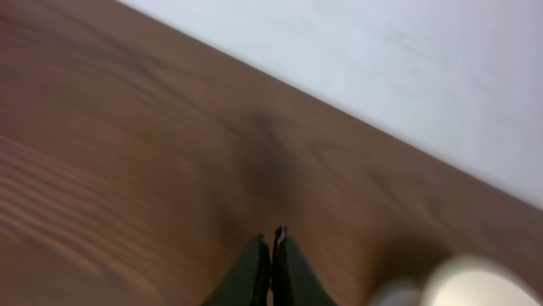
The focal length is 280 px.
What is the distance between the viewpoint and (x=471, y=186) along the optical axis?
0.459 metres

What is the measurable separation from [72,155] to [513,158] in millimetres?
616

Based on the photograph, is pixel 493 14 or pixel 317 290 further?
pixel 493 14

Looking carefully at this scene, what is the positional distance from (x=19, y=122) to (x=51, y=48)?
119 mm

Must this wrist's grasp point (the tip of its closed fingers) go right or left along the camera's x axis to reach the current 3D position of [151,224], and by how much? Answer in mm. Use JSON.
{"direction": "left", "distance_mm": 126}

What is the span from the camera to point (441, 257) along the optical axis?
0.368 m

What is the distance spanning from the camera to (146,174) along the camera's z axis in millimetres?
308

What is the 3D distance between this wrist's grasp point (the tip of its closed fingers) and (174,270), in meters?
0.214

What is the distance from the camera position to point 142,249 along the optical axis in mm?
269

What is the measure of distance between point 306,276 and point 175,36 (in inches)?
17.86

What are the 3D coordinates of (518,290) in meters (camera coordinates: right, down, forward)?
(0.225, 0.126, 0.251)

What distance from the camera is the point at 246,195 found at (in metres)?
0.331

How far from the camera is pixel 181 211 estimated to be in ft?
0.983

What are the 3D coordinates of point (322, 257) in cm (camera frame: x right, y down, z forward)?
(5.7, 12.1, 32.0)

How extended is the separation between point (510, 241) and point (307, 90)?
1.292ft

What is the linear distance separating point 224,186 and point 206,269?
94mm

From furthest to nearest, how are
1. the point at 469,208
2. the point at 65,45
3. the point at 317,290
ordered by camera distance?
1. the point at 469,208
2. the point at 65,45
3. the point at 317,290

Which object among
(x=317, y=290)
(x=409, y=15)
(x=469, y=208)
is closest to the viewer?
(x=317, y=290)

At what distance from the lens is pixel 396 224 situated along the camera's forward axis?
375 millimetres

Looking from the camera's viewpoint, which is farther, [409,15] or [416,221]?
[416,221]

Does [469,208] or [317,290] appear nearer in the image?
[317,290]

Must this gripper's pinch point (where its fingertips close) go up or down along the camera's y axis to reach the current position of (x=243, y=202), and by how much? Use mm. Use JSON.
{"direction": "down", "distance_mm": 24}

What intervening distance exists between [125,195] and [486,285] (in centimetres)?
36.6

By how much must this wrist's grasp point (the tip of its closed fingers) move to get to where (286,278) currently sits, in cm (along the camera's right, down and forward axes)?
(0.4, -0.3, -2.8)

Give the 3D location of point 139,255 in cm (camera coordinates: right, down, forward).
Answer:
(-13.0, 9.9, 26.6)

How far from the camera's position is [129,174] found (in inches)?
11.93

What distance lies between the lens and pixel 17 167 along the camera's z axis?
0.897 feet
